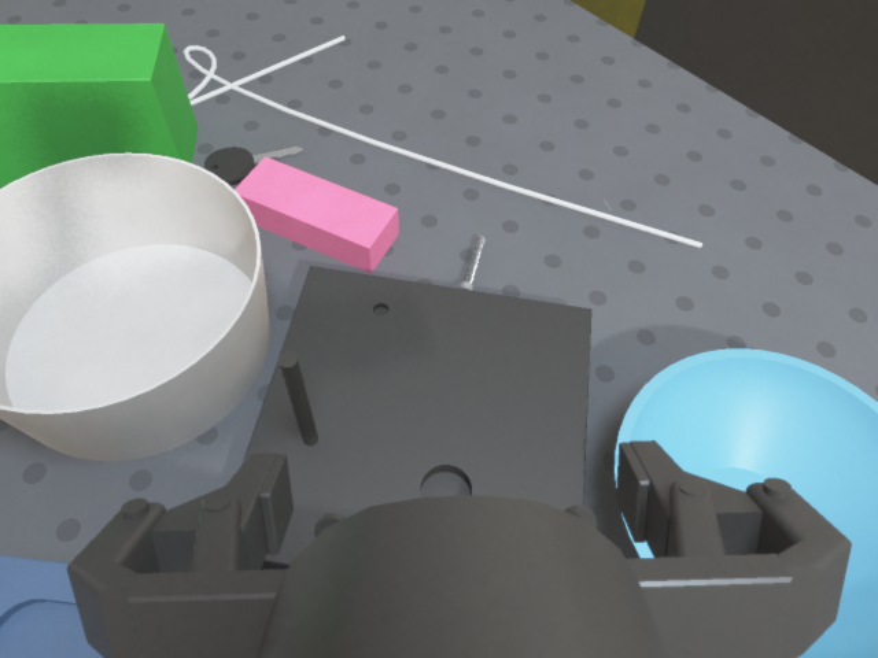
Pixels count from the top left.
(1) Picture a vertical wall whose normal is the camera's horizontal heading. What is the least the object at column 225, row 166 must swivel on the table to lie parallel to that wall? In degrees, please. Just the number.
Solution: 20
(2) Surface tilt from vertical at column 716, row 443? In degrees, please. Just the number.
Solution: 54
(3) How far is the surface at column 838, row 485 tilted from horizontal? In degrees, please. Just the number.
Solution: 39
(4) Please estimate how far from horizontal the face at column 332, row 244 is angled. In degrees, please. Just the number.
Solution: 90
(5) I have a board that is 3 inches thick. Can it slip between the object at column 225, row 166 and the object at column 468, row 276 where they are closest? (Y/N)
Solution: Y.
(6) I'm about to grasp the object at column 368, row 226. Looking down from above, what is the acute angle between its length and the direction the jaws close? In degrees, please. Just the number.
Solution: 27
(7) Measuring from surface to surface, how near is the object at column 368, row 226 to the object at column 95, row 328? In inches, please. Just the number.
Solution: 1
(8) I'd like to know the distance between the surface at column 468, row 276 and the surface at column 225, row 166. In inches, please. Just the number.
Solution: 6
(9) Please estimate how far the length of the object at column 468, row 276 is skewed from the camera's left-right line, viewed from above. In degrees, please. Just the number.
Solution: 75
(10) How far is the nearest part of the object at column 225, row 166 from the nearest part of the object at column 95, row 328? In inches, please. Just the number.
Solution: 2
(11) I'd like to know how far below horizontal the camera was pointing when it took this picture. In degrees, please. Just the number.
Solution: 57
